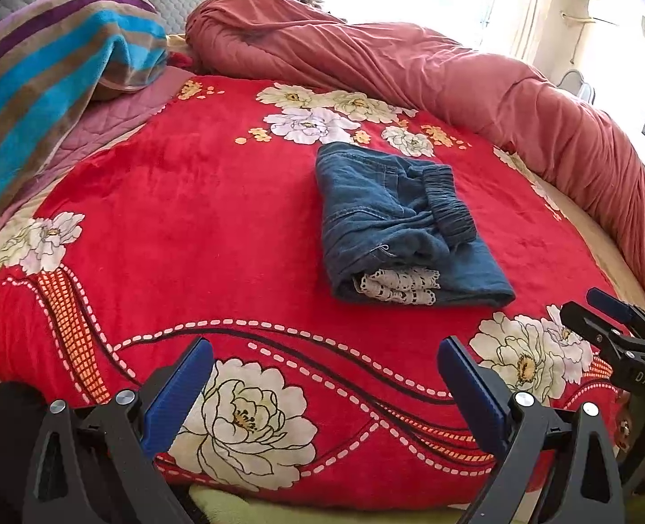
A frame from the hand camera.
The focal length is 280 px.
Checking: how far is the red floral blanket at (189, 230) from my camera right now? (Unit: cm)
23.0 cm.
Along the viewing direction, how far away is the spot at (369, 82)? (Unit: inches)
21.9 in.
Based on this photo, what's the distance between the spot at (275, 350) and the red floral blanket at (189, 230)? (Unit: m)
0.138 m.
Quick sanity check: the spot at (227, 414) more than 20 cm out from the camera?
No.
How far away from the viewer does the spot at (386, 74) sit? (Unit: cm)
54.0 cm.
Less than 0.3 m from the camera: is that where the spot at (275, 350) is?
Yes.
